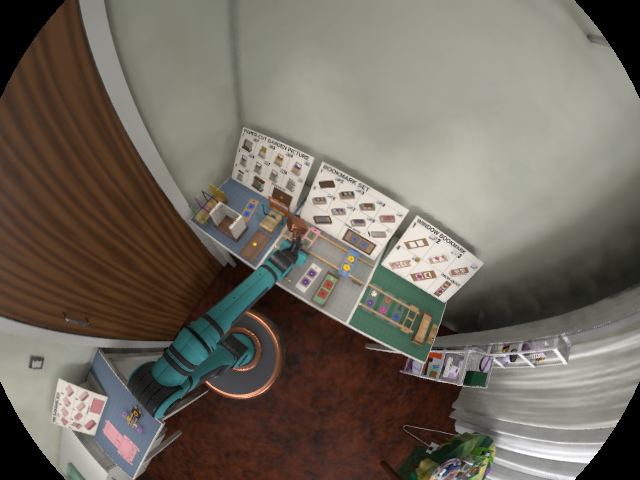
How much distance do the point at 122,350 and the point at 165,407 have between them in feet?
3.56

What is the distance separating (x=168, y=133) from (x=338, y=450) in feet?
7.67

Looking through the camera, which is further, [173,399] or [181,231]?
[181,231]

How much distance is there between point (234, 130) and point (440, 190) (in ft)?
3.41

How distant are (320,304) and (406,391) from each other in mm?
1400

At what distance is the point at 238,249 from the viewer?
36.21 inches

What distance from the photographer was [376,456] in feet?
3.59

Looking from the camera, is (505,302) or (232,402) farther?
(232,402)

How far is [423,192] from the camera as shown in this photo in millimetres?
775

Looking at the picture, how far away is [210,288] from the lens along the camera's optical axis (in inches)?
61.43

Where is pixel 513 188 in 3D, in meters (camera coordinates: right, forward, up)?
(0.678, 0.502, 0.181)

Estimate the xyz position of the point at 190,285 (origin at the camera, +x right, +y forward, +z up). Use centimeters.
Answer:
(-92.3, 128.4, -32.4)

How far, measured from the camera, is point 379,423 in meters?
1.25

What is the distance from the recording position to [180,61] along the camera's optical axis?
1.423 ft

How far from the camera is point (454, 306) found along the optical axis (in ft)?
4.34

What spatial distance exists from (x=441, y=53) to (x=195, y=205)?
49.46 inches

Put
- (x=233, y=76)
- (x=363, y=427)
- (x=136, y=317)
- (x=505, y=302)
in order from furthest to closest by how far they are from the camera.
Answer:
(x=363, y=427)
(x=505, y=302)
(x=136, y=317)
(x=233, y=76)

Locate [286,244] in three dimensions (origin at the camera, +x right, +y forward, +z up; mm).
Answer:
(-128, 799, -17)

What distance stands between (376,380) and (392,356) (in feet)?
0.81

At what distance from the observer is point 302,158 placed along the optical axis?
0.88 meters

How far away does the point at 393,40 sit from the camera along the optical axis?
1.233 ft

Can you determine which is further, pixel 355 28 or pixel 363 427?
pixel 363 427

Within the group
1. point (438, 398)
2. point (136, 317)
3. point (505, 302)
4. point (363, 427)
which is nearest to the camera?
point (136, 317)
